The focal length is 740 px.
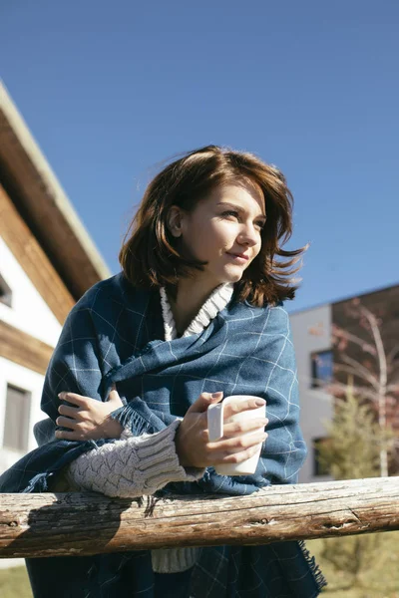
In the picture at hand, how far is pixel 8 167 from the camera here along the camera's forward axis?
25.2ft

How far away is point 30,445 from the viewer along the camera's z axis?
25.9ft

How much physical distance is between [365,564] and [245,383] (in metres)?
7.35

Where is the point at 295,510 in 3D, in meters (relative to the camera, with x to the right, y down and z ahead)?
(0.28, 0.63, 2.20)

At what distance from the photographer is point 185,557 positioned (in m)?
2.41

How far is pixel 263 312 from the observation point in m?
2.52

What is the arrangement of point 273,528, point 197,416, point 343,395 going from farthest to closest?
point 343,395
point 273,528
point 197,416

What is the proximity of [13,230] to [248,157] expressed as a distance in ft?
18.5

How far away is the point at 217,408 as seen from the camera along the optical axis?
180 cm

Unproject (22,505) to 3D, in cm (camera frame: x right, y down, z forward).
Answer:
(-48, 57, 204)

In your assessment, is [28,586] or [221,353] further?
[28,586]

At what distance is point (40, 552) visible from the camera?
2.05m

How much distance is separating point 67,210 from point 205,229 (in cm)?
542

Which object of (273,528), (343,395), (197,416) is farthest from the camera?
(343,395)

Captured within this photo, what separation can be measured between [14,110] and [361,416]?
7910mm

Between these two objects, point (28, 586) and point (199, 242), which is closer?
point (199, 242)

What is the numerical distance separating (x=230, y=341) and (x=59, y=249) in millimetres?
6056

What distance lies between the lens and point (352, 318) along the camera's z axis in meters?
20.7

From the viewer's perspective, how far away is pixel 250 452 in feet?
6.04

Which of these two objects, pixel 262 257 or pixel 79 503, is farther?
pixel 262 257

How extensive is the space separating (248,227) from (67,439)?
2.95 feet

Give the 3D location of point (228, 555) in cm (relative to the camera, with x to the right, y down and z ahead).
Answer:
(10, 83, 242)

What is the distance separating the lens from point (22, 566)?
7867mm
